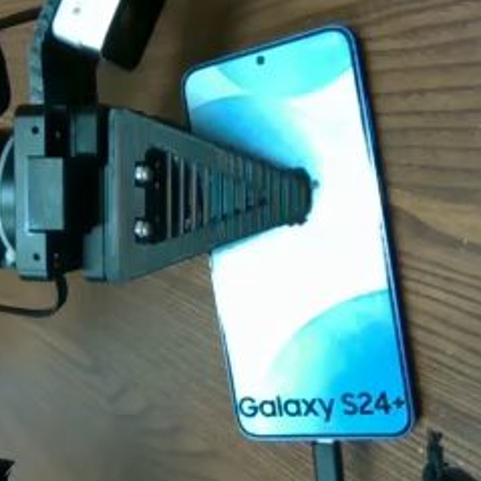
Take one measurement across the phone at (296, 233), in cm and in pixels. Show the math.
True size ≈ 16.2 cm
Edges: (268, 44), (328, 438)
Size in pixels = √((328 - 268)² + (438 - 44)²) = 399 px
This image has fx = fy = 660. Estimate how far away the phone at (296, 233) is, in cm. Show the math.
Distance = focal length · true size / size in pixels = 660 · 16.2 / 399 = 26.8 cm
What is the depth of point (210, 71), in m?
0.281
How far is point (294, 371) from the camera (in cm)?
27.4
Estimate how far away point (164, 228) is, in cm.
24.9
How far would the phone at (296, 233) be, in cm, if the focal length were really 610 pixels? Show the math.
Distance = focal length · true size / size in pixels = 610 · 16.2 / 399 = 24.8 cm
